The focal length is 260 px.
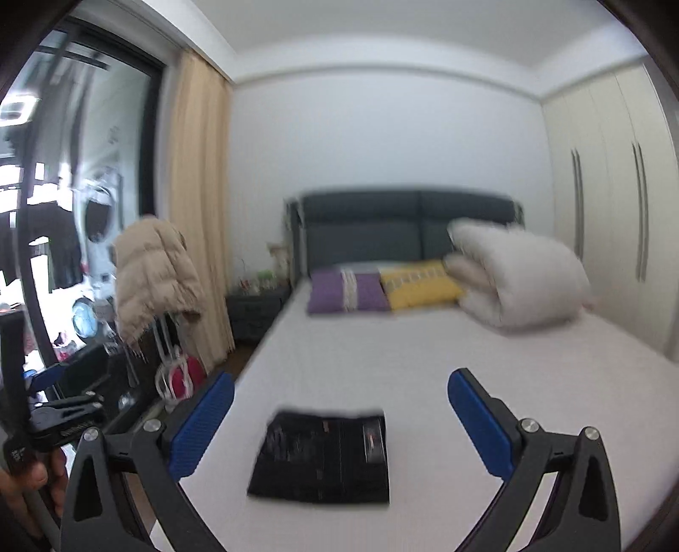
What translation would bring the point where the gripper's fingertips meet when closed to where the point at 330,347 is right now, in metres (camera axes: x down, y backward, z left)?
(0.170, -0.871, 0.041)

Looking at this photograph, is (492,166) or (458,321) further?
(492,166)

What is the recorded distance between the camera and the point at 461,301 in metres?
1.295

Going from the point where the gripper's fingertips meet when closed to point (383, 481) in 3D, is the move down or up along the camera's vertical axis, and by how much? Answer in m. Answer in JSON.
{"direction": "down", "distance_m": 0.291}

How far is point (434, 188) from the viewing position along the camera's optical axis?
209.1 cm

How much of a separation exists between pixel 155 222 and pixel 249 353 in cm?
133.3

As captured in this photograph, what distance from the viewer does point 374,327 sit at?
3.849ft

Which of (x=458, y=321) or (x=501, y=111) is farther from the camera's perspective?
(x=501, y=111)

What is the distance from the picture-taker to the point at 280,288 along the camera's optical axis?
2218 millimetres

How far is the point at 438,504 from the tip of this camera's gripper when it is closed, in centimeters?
42.3

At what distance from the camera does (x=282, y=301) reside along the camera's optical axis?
206.2cm

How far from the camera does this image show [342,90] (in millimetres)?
1943

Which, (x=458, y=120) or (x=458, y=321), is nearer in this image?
(x=458, y=321)

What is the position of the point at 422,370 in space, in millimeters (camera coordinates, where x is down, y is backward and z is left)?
(246, -794, -261)

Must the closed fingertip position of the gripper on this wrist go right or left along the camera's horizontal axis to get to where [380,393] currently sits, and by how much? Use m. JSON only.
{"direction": "right", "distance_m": 0.107}

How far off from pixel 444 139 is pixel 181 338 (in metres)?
2.692

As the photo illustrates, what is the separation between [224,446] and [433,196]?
223.6cm

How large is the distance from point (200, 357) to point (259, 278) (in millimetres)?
861

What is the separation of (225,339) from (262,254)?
33.58 inches

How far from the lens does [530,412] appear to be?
0.502 m

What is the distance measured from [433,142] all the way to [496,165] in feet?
2.232

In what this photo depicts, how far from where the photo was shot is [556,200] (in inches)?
78.93

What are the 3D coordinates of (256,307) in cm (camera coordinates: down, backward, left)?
(11.5, -204.7, 68.1)

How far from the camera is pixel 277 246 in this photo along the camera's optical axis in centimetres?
234.2

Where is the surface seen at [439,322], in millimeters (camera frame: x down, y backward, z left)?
(136, -1170, -462)

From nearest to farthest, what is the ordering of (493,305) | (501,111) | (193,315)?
(493,305), (193,315), (501,111)

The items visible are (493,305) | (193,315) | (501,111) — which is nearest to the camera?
(493,305)
